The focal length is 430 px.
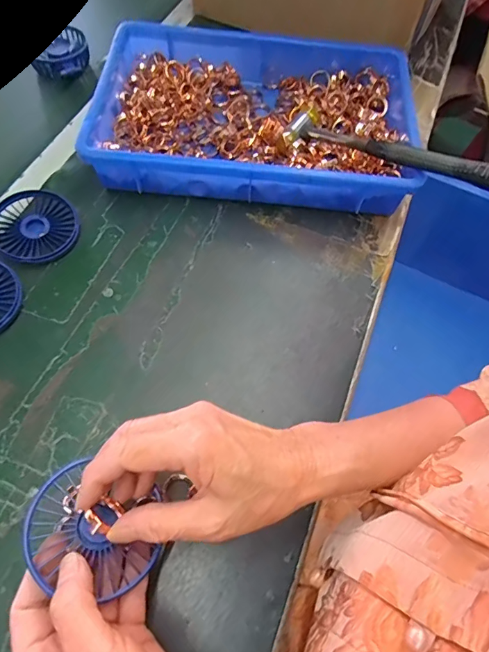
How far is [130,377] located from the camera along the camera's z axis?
39.6 cm

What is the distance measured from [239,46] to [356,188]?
0.888 feet

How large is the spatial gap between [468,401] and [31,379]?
370 mm

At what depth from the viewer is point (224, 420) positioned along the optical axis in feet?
0.859

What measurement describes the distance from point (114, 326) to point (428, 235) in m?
0.684

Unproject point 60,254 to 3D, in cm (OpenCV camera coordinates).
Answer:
(-19.2, -7.4, 44.7)

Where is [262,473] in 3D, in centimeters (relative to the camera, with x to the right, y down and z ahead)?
(1.1, 8.6, 25.1)

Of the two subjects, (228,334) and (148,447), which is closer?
(148,447)

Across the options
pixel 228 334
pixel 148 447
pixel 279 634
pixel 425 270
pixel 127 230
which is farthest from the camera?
pixel 425 270

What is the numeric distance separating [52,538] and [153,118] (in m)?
0.470

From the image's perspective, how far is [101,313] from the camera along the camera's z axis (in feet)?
1.386

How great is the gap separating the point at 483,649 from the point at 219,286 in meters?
0.346

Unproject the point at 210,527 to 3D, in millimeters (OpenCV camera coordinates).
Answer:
(-20, 117, 248)

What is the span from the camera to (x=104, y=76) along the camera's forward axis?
1.676ft

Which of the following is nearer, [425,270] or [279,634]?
[279,634]

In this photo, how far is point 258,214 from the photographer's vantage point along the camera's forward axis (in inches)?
19.43

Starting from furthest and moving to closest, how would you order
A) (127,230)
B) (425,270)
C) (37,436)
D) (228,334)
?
1. (425,270)
2. (127,230)
3. (228,334)
4. (37,436)

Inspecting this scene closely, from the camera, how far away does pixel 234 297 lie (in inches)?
17.40

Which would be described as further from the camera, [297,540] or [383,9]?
[383,9]

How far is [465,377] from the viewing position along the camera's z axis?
36.81 inches

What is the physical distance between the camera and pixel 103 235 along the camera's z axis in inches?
18.36

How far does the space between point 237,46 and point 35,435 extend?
52.4 centimetres

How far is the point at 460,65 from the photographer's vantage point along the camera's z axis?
100.9cm
